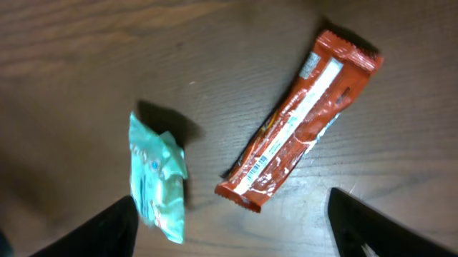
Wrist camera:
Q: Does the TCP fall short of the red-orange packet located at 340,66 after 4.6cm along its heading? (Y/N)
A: Y
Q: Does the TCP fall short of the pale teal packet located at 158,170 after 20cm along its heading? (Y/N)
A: N
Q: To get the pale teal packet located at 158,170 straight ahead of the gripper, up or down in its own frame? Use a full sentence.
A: In the gripper frame, the vertical direction toward the pale teal packet located at 158,170 is down.
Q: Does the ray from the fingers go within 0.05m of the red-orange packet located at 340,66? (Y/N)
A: N
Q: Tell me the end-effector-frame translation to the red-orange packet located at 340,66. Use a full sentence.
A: The hand-frame displacement from the fingertips to the red-orange packet located at 340,66 is 8.4cm to the right, 4.1cm up and 10.4cm forward.
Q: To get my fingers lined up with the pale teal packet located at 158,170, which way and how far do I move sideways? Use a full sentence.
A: In the left-right direction, the pale teal packet located at 158,170 is displaced from the claw by 6.2cm to the left.
